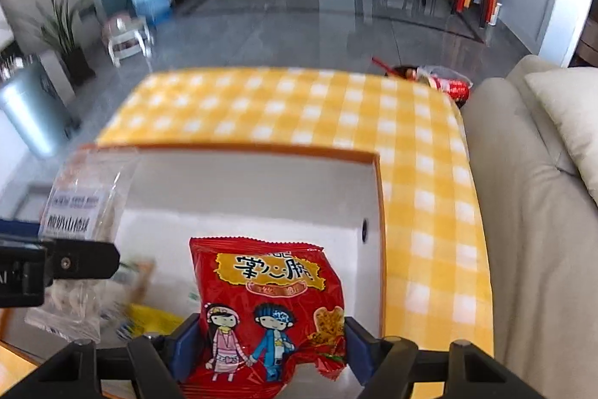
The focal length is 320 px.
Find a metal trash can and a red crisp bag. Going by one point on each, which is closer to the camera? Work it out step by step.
Metal trash can: pixel (33, 107), depth ≈ 91.9 cm
Red crisp bag: pixel (266, 300), depth ≈ 13.9 cm
Comparison: 13.9 < 91.9
Answer: red crisp bag
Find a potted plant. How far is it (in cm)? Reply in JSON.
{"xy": [64, 39], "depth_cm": 118.2}
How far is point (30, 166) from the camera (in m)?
1.102
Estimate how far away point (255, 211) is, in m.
0.339
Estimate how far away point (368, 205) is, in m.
0.266
